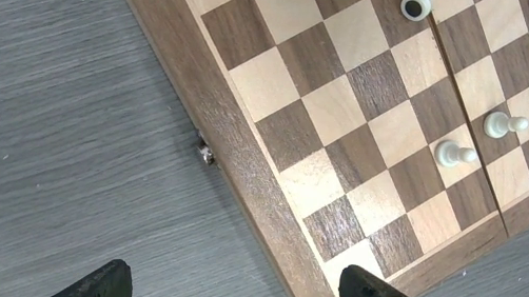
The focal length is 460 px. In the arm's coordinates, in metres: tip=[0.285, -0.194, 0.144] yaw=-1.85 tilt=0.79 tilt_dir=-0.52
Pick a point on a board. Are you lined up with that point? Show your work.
Board: pixel (317, 81)
Going straight down, the gripper lands at: (186, 222)
Error right in the image ~ 0.071 m
Error up in the image ~ 0.081 m
Image right, in the arm's axes = (cos(yaw), sin(yaw)) = (cos(-1.85), sin(-1.85)) = (-0.276, -0.961)
Image up, in the arm's axes = (-sin(yaw), cos(yaw)) = (0.961, -0.276)
Move = error right * image right + error up * image up = 0.071 * (-0.276, -0.961) + 0.081 * (0.961, -0.276) = (0.058, -0.091) m
New position = tip + move = (0.285, -0.194) + (0.058, -0.091) = (0.343, -0.285) m
Length of the move = sqrt(0.058**2 + (-0.091)**2) = 0.108 m
Lined up (within 0.02 m)? 0.108 >= 0.02, so no
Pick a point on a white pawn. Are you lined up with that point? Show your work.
White pawn: pixel (500, 123)
Going straight down, the gripper lands at: (186, 222)
Error right in the image ~ 0.184 m
Error up in the image ~ 0.059 m
Image right, in the arm's axes = (cos(yaw), sin(yaw)) = (cos(-1.85), sin(-1.85)) = (-0.276, -0.961)
Image up, in the arm's axes = (-sin(yaw), cos(yaw)) = (0.961, -0.276)
Move = error right * image right + error up * image up = 0.184 * (-0.276, -0.961) + 0.059 * (0.961, -0.276) = (0.006, -0.193) m
New position = tip + move = (0.285, -0.194) + (0.006, -0.193) = (0.291, -0.387) m
Length of the move = sqrt(0.006**2 + (-0.193)**2) = 0.193 m
Lined up (within 0.02 m)? 0.193 >= 0.02, so no
